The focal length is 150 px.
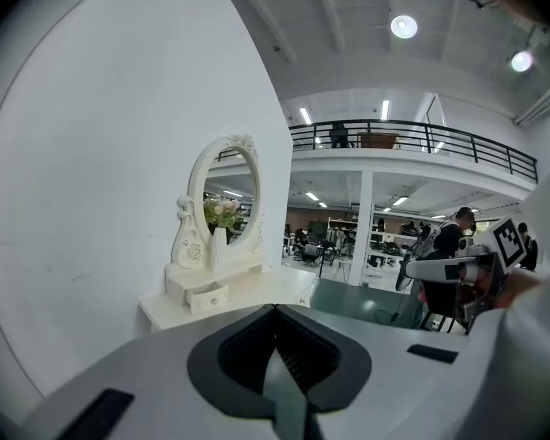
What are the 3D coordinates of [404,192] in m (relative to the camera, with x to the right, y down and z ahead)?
(3.715, -0.851, 3.524)

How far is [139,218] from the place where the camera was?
1.484 feet

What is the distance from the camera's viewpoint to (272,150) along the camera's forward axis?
1204 mm

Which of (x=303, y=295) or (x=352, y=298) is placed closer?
(x=303, y=295)

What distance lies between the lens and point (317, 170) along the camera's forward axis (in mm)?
3355

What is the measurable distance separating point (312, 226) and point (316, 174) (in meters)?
2.324

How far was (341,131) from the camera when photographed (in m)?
3.425

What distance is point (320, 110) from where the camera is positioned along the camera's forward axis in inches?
172.21

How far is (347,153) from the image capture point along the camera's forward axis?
2.974 m

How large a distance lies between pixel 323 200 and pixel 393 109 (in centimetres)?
400.5

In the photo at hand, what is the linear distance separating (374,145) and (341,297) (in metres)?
3.375

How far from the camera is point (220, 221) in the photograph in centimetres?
66.5

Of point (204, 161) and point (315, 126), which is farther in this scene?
point (315, 126)

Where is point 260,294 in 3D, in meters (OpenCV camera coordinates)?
(-0.073, 0.370, 0.694)

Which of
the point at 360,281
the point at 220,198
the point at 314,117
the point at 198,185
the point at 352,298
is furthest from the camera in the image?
the point at 314,117

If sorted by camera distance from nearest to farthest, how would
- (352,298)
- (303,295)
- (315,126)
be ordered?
(303,295) < (352,298) < (315,126)

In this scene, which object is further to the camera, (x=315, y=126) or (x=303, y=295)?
(x=315, y=126)

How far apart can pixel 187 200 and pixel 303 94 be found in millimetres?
5126

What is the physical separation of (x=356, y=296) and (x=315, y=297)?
0.820 meters

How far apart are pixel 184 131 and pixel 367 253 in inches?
130.85

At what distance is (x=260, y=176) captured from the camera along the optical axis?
103.4cm

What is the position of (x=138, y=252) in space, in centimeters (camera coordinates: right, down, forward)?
(-51.6, 11.4, 44.9)

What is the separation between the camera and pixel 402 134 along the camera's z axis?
273.9 centimetres
